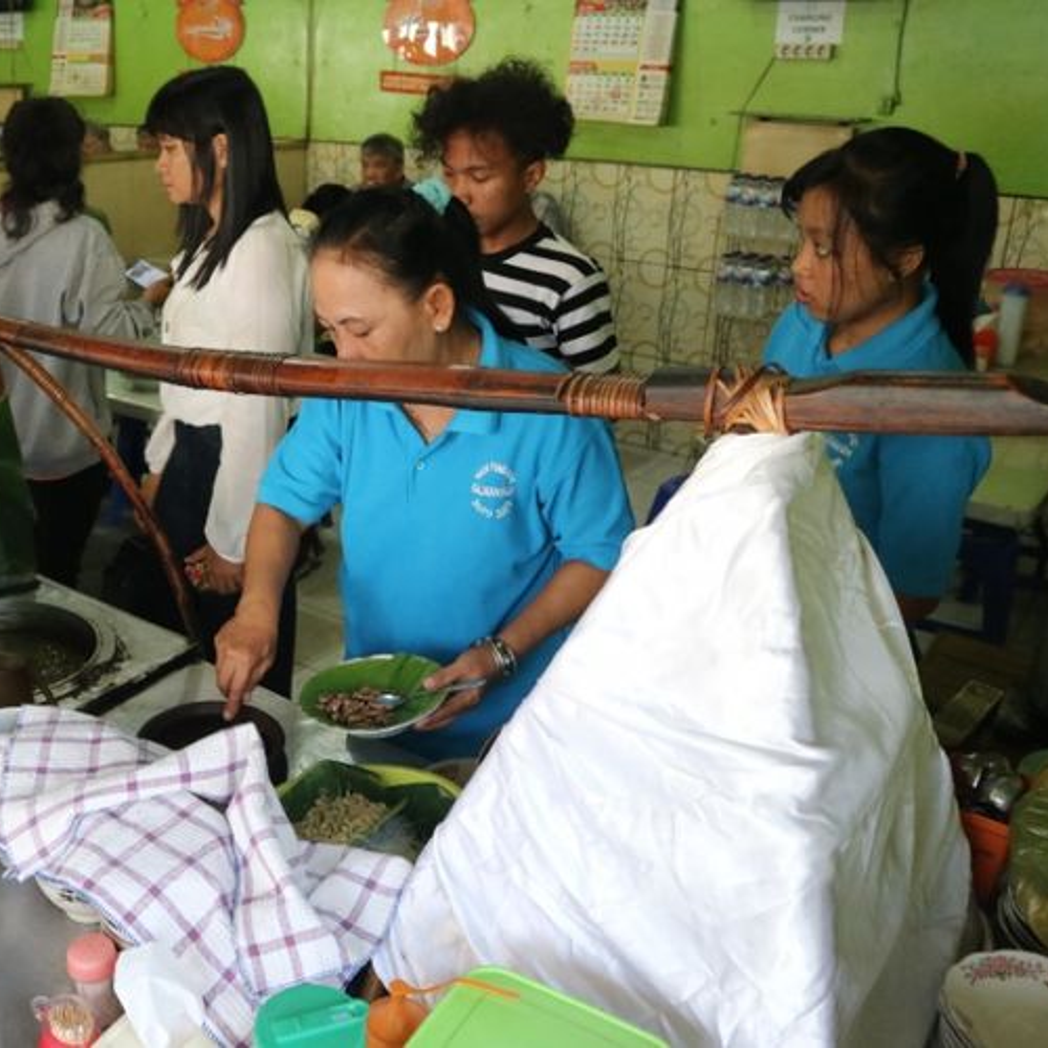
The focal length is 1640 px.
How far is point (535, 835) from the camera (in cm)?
141.2
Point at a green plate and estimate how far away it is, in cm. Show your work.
Position in the image: (374, 678)
Opposite edges: (300, 696), (439, 694)
Size in the image = sqrt((439 - 300)^2 + (696 - 694)^2) = 139 px
True size ≈ 17.7 cm
Depth = focal length * true size / size in the image = 1640 * 17.7 / 139 = 208.8 cm
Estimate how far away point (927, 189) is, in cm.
233.1
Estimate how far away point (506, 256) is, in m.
3.030
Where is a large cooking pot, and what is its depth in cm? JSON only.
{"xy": [17, 652], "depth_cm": 224.8}
